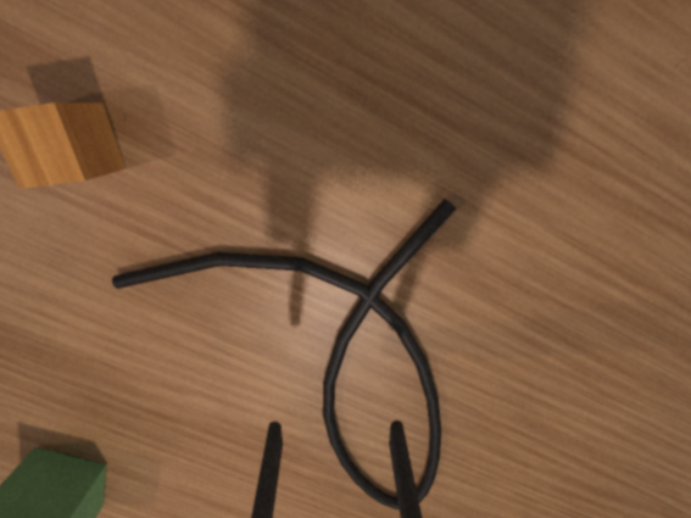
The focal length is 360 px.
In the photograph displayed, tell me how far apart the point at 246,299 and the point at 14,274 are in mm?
96

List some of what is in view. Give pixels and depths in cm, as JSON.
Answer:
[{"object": "block", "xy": [56, 143], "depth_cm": 10.2}]

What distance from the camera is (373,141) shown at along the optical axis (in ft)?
0.40

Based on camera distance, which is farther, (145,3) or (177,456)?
(177,456)

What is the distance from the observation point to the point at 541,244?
135 millimetres

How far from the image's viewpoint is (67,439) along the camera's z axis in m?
0.18

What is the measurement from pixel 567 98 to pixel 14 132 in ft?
0.54

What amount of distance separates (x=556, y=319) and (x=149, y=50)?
175 mm

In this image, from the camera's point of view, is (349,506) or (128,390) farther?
(349,506)

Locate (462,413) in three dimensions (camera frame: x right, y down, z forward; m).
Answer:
(0.055, 0.072, 0.168)

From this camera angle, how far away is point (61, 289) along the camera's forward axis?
0.15 metres

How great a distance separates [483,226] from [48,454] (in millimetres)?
239

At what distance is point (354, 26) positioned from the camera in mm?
109

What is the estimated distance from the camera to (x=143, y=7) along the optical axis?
10.8 cm

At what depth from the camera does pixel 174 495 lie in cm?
19.6

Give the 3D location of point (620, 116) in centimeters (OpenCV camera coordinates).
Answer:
(8.7, -4.5, 11.8)

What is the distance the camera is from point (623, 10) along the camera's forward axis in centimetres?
10.7
